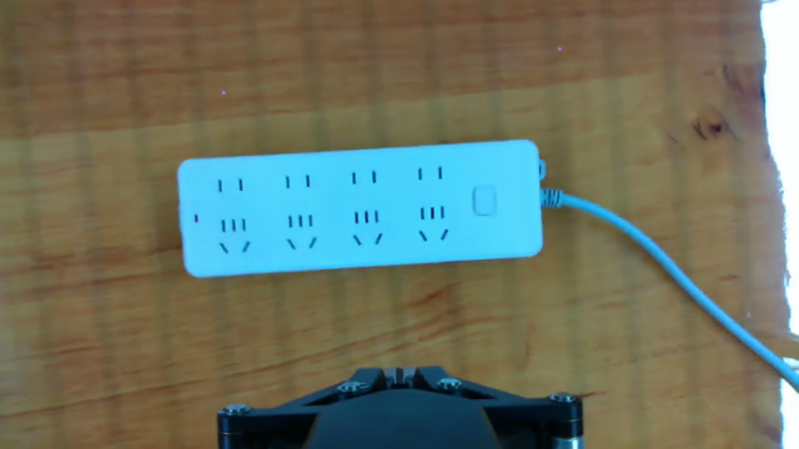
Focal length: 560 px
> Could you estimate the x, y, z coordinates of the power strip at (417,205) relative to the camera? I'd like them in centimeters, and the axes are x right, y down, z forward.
(0.8, -1.7, 35.3)
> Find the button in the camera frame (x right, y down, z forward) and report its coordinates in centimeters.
(5.0, -1.7, 35.3)
